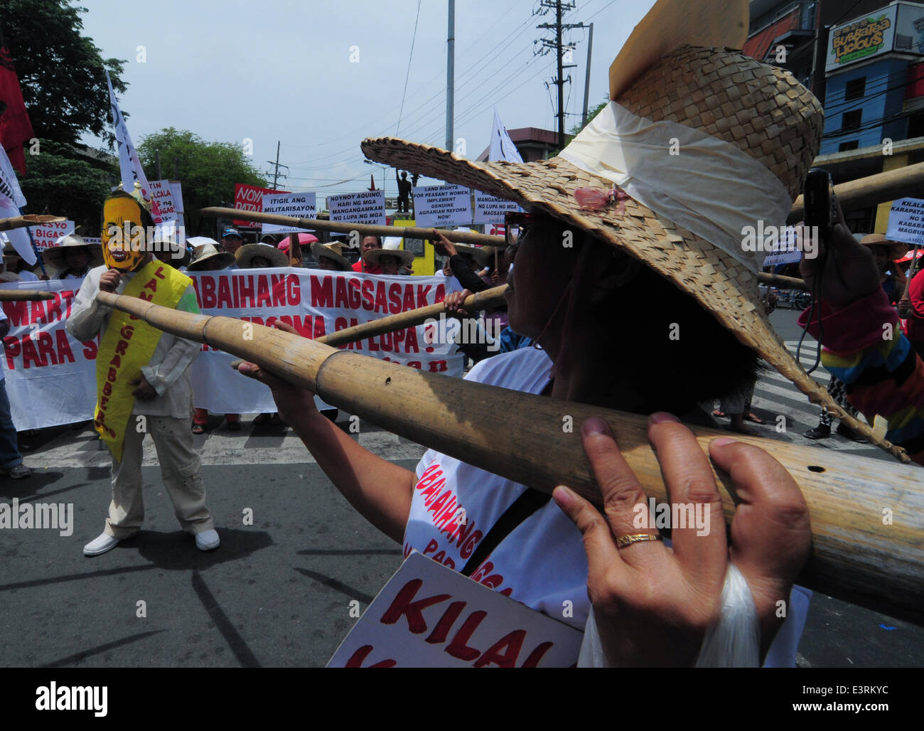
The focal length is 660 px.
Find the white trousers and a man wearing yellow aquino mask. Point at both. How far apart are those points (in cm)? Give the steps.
White trousers: at (171, 475), depth ≈ 294.9 cm
Man wearing yellow aquino mask: at (142, 377), depth ≈ 284.2 cm
Gap across the image ≈ 44.8 cm
Depth gap = 294.9 - 284.2 = 10.7 cm
Straight-line distance = √(gap across the image² + depth gap²) = √(44.8² + 10.7²) = 46.1 cm
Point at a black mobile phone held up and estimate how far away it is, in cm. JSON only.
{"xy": [819, 200], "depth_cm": 131.3}
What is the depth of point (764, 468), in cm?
87.1
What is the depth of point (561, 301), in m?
1.237
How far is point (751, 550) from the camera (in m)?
0.859
